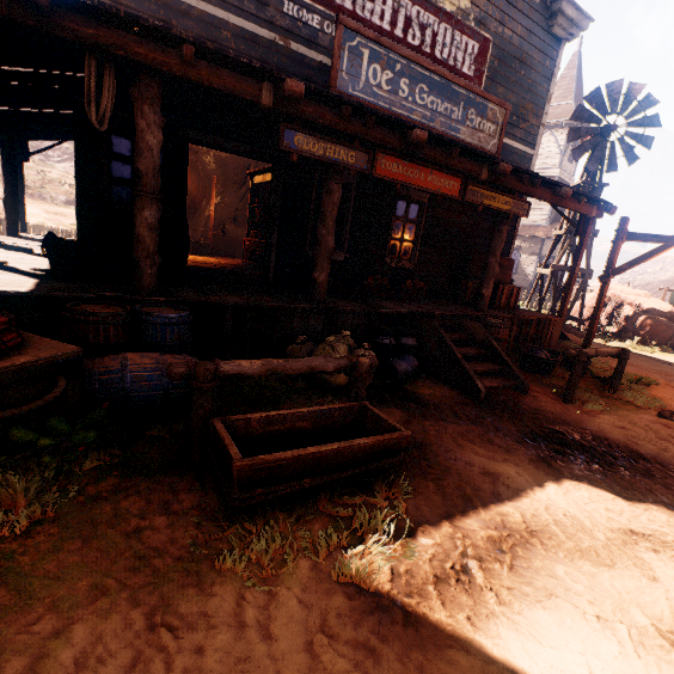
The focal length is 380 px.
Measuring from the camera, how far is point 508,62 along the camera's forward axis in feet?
29.7

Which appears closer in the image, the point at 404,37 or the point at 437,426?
the point at 437,426

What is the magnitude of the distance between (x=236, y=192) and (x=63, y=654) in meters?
14.5

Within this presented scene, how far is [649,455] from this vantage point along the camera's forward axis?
468 centimetres

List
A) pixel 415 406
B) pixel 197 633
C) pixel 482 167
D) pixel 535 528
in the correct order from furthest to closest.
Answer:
pixel 482 167 → pixel 415 406 → pixel 535 528 → pixel 197 633

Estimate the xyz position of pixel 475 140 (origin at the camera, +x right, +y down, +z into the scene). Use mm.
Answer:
(2337, -3309, 6560)

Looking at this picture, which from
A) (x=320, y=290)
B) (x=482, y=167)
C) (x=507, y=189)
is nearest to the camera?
(x=320, y=290)

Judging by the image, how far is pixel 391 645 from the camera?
194cm

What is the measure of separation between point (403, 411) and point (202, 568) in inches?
128

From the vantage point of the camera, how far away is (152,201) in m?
4.50

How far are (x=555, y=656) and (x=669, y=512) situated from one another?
8.21ft

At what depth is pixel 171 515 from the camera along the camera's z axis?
2.60 metres

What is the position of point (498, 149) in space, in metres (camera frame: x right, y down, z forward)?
(2.87, -3.30, 6.87)

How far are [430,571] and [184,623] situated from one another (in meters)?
1.49

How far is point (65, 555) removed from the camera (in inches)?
86.0

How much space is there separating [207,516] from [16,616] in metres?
1.05

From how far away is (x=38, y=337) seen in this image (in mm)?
3245

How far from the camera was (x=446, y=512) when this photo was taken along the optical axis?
10.1ft

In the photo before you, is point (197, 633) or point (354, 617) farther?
point (354, 617)

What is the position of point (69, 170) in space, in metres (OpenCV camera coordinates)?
(-24.59, -15.30, 35.74)

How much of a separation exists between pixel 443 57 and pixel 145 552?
9.82 m

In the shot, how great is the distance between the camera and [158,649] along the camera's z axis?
68.8 inches

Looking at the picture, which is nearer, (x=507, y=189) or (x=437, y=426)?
(x=437, y=426)
